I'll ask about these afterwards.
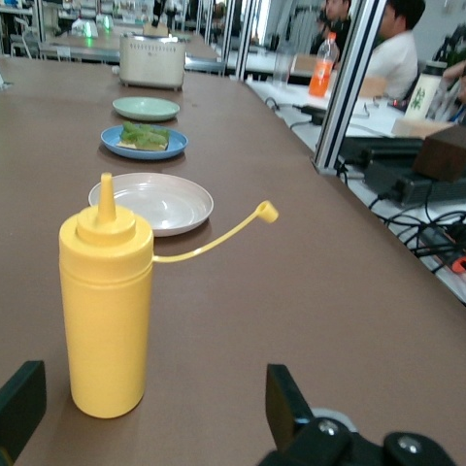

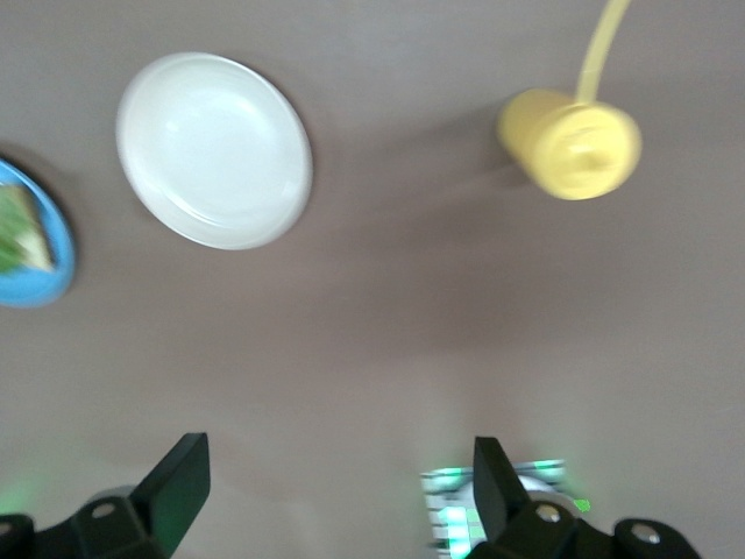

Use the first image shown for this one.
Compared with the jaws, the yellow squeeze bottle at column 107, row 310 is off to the left.
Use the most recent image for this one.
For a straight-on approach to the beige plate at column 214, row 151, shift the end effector 6 inches to the left and 6 inches up.
